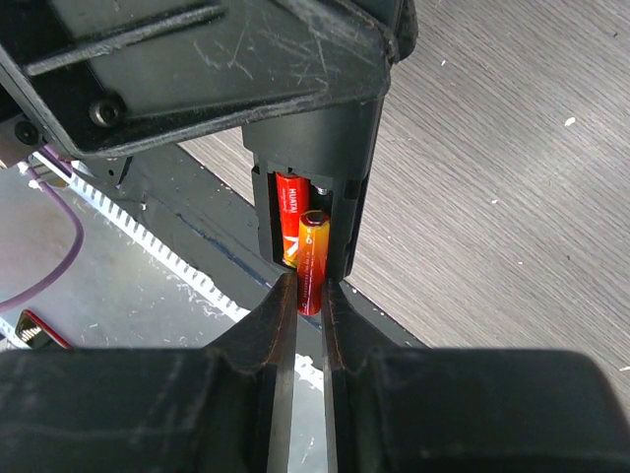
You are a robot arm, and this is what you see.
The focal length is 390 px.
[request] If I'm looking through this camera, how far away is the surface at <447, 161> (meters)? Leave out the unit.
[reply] 0.253
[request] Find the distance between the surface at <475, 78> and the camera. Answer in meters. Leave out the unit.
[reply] 0.226
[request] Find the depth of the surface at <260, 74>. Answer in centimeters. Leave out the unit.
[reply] 8.3
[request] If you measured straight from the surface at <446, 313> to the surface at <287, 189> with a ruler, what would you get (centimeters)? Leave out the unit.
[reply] 23.0
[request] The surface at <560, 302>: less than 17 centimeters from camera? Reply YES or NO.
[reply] NO
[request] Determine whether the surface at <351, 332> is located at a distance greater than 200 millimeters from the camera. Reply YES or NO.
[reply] NO
